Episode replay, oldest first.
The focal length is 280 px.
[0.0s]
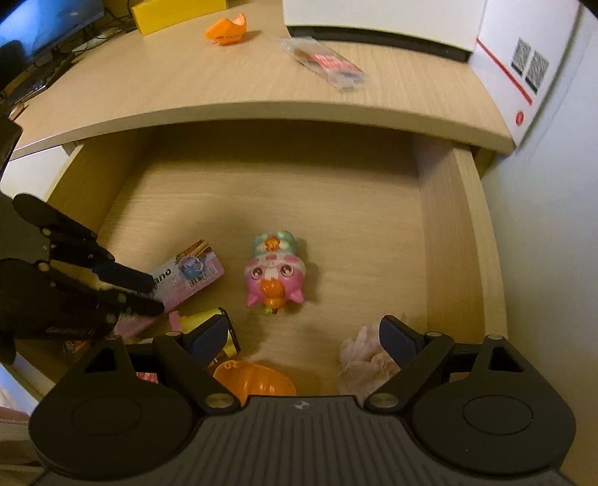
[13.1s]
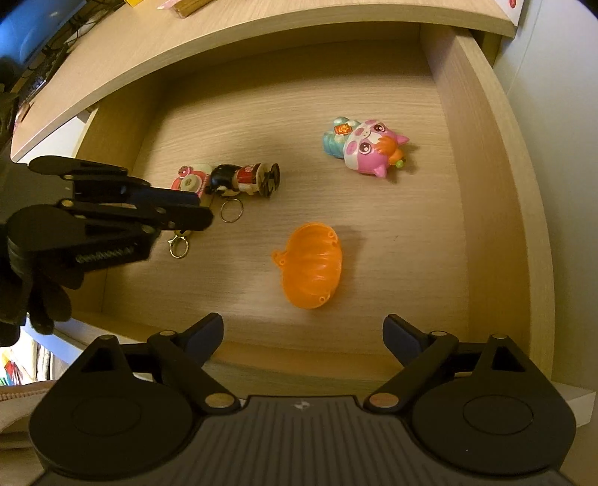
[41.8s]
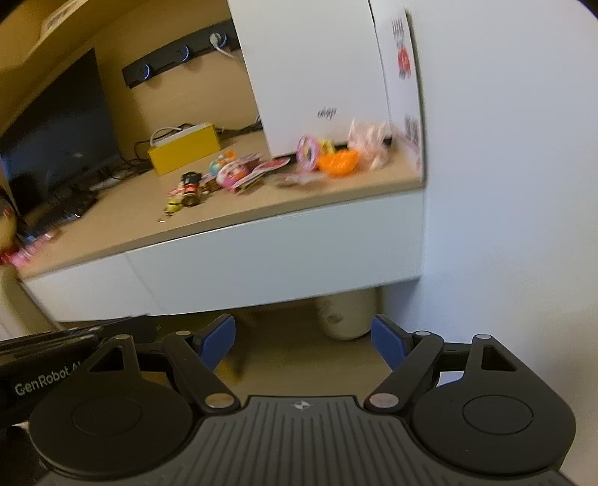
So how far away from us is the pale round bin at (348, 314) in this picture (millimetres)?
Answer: 1030 millimetres
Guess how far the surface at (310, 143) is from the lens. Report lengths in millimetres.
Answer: 416 millimetres
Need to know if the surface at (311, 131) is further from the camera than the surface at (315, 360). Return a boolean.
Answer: false
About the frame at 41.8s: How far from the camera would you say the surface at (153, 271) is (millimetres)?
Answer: 448 millimetres
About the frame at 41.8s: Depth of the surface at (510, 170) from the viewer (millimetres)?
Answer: 157 millimetres
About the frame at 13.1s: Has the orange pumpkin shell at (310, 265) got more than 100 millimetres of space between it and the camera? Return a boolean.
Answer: true
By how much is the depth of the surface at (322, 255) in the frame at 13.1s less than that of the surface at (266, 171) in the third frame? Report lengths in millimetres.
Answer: 264 millimetres
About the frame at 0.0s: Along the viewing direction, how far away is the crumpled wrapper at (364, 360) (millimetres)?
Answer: 201 millimetres
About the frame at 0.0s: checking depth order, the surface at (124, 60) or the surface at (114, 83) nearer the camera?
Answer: the surface at (114, 83)
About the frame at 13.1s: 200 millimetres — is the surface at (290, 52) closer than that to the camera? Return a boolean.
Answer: false
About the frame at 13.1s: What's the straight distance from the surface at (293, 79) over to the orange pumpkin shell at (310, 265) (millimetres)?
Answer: 232 millimetres
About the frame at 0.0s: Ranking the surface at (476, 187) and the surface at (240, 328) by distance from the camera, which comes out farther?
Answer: the surface at (240, 328)
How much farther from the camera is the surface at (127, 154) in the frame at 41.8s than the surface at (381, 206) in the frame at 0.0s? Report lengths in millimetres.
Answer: 641 millimetres
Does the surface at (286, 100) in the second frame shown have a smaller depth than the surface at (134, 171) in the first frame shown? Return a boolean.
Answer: true
